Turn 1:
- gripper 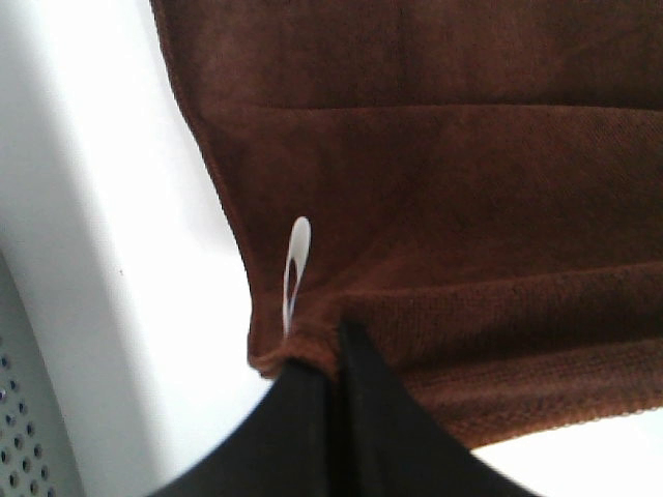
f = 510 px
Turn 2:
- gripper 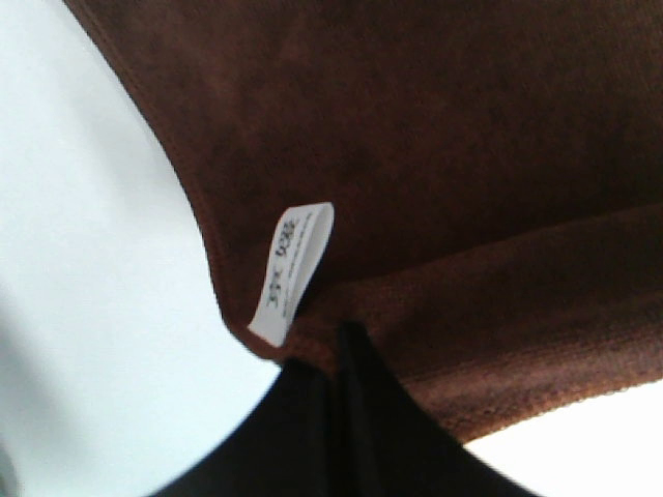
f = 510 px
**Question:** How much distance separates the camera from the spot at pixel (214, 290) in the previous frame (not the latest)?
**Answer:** 25.6 centimetres

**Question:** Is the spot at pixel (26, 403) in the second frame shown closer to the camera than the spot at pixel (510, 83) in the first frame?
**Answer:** Yes

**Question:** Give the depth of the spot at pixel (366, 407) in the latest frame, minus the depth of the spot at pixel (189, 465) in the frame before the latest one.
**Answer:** -18.3 centimetres

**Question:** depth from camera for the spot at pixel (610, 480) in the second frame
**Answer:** 23.1 centimetres

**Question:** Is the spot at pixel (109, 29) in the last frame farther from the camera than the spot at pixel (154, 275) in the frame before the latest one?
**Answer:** No

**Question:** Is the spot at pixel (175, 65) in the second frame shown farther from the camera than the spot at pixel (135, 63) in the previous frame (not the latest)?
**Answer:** No

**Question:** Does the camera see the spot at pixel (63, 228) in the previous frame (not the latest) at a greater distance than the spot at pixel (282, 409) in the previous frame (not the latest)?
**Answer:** Yes

